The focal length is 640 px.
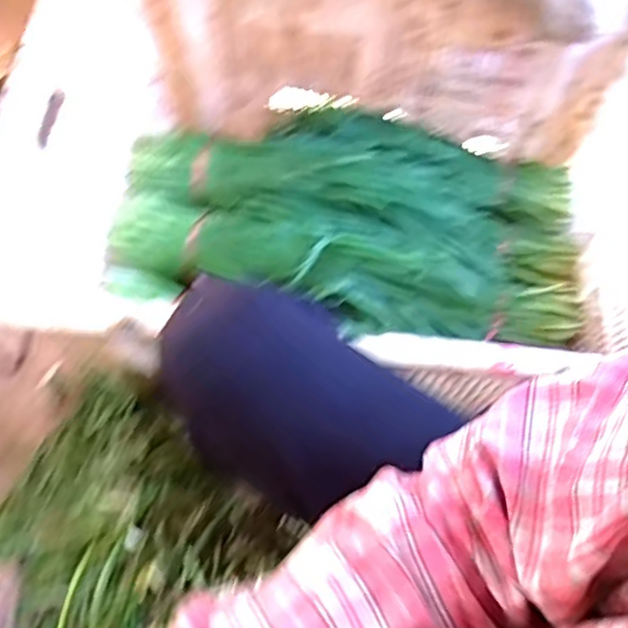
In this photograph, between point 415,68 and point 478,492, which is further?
point 415,68

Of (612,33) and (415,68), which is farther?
(415,68)

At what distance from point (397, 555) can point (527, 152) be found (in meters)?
0.77

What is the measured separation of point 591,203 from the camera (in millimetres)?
1204

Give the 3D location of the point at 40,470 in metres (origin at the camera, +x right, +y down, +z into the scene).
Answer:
(-0.338, 0.195, 0.814)

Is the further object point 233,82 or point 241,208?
point 233,82

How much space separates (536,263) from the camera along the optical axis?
86.6 cm

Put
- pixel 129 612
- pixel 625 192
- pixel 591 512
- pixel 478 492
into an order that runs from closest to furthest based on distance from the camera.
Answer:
pixel 591 512 < pixel 478 492 < pixel 129 612 < pixel 625 192

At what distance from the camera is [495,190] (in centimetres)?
85.7

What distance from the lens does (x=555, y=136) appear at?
90.9cm

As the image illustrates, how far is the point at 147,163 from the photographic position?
84.8 cm

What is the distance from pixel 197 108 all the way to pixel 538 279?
0.53 metres

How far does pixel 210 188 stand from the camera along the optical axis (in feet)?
2.71

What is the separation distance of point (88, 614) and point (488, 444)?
486mm

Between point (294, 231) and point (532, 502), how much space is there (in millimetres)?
522

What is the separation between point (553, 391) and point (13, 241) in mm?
508

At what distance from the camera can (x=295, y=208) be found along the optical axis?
0.78 meters

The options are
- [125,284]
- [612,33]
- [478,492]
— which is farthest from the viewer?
[125,284]

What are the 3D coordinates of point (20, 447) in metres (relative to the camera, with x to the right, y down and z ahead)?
(-0.378, 0.173, 0.853)

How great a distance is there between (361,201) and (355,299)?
0.414 feet

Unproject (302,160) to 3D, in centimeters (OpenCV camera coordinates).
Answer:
(-1.3, -18.9, 81.1)

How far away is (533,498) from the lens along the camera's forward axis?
0.921 feet

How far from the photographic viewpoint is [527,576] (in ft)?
0.88
